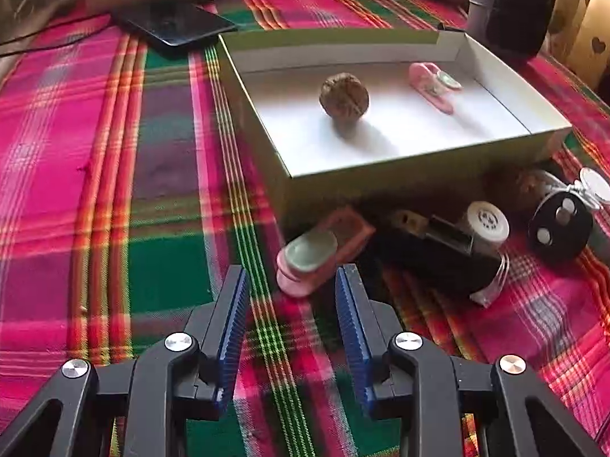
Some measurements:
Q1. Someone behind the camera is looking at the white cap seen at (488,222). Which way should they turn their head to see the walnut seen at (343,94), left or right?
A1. left

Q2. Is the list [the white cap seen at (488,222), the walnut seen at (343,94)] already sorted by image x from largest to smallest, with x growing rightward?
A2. yes

